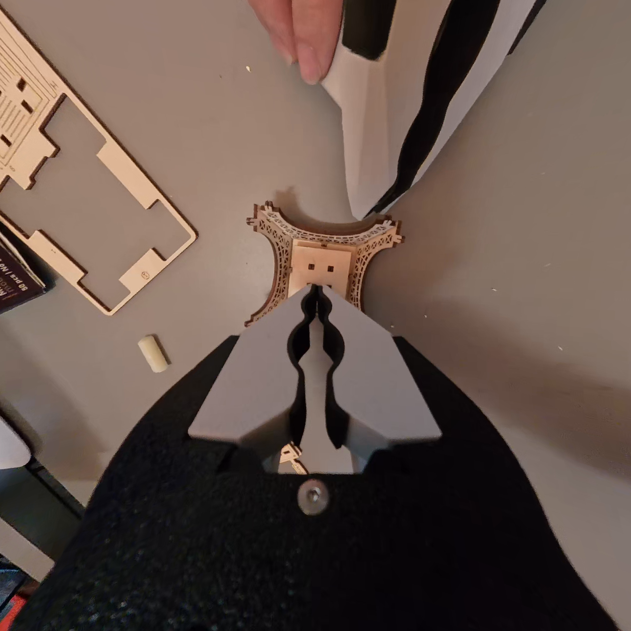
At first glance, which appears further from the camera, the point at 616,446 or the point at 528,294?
the point at 616,446

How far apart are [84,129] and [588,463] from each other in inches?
15.93

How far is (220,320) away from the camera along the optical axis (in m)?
0.18

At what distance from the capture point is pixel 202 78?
0.12 m

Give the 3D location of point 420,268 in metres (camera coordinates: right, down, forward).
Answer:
(0.062, -0.027, 0.156)

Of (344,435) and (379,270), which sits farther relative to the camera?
(379,270)

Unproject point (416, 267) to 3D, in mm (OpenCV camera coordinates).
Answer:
(59, -28, 156)

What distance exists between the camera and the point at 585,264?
0.15 metres

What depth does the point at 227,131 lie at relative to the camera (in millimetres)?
133

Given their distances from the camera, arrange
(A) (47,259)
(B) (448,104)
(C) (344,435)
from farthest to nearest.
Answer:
(A) (47,259)
(B) (448,104)
(C) (344,435)

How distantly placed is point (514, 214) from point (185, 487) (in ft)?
0.59

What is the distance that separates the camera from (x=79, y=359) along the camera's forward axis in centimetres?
19.9

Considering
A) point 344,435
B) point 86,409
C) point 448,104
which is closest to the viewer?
point 344,435

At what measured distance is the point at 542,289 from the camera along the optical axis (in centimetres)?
15.6

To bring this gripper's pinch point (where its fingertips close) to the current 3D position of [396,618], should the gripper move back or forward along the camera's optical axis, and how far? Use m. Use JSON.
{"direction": "back", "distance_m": 0.115}

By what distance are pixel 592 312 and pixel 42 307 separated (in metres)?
0.36

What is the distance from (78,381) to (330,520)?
0.817 feet

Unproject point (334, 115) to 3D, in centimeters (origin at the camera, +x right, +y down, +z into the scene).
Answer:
(0.9, -9.7, 12.8)

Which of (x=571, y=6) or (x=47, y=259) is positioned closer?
(x=571, y=6)

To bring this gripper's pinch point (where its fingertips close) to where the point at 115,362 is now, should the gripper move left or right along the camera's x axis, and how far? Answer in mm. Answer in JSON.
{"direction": "left", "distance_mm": 150}

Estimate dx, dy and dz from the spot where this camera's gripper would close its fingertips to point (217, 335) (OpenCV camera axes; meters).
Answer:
(-0.068, 0.028, 0.031)

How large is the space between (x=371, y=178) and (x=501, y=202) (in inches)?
3.30

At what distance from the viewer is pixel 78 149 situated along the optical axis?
0.14 metres

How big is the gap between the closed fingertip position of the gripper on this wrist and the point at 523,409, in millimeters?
177

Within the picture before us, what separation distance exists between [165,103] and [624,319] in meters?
0.28

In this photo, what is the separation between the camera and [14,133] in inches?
5.40

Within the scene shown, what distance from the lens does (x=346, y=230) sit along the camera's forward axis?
0.492 feet
